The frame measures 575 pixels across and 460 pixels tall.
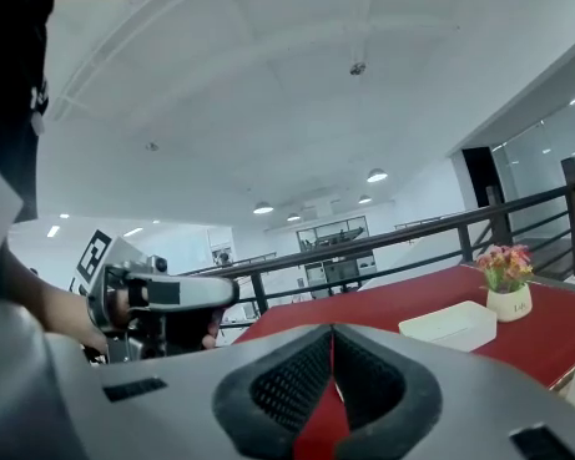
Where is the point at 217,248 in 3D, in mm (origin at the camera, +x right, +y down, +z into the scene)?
(-2369, 620, 6409)

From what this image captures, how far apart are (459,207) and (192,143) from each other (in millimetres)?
5618

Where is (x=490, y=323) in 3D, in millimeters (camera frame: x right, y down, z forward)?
(443, 219, 242)

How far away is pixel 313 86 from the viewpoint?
8.885 feet

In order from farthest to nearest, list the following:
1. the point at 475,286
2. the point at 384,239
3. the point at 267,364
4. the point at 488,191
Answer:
1. the point at 488,191
2. the point at 384,239
3. the point at 475,286
4. the point at 267,364

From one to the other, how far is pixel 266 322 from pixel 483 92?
11.416 ft

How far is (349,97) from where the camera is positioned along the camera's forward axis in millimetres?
2916

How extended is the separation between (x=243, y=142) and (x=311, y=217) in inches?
120.77

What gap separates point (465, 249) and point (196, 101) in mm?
3894

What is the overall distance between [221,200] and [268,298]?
15.911 ft

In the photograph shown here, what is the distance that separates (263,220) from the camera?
21.360 feet

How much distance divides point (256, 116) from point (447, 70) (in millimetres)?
3359

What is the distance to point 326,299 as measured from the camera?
101.9 cm

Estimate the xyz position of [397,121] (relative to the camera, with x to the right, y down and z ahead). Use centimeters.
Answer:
(232.8, -247.4, 338.0)

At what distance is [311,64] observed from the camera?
2287mm

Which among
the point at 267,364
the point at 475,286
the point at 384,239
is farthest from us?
the point at 384,239

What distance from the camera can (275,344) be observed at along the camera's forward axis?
8.2 cm

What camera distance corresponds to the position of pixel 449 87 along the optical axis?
6.111 ft

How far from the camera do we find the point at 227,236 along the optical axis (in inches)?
251.12

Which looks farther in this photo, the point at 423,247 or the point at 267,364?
the point at 423,247

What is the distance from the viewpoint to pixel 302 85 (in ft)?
8.775

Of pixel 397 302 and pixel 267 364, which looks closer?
pixel 267 364
